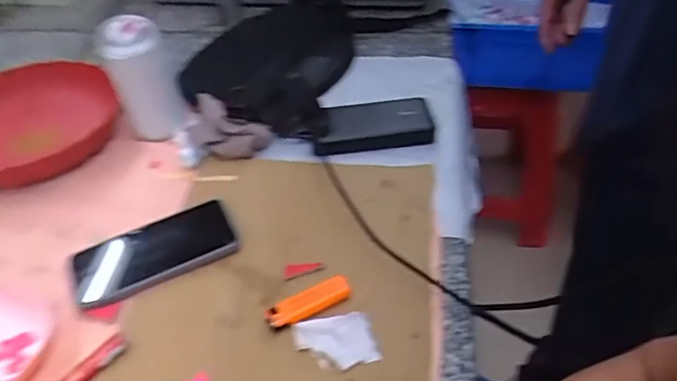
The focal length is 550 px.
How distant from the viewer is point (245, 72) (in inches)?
35.05

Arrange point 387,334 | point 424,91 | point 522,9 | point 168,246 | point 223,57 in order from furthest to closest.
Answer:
point 522,9
point 223,57
point 424,91
point 168,246
point 387,334

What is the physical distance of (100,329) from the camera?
500mm

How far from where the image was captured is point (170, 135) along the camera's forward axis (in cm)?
72.4

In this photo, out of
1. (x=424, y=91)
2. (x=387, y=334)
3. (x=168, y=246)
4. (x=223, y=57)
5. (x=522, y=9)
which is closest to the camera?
(x=387, y=334)

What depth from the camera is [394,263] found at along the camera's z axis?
529mm

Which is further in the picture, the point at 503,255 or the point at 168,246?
the point at 503,255

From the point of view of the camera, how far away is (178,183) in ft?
2.11

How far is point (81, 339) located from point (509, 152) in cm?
158.4

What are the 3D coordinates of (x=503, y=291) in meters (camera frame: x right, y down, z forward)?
(0.480, 0.292, 1.582)

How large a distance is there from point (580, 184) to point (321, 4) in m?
0.53

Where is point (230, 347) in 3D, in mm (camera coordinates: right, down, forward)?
(-95, 138, 479)

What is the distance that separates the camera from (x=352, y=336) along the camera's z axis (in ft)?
1.56

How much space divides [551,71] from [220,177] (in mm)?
803

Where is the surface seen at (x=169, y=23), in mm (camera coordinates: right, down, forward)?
(-304, -300, 978)

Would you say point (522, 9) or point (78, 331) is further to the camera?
point (522, 9)

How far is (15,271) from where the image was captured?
0.55 meters

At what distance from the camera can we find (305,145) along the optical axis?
27.31 inches

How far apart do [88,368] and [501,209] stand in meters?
1.18

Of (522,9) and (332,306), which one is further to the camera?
(522,9)

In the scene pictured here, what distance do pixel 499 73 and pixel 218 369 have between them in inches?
35.92

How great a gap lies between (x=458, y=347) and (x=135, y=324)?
292 mm

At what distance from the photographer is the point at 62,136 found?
740 mm
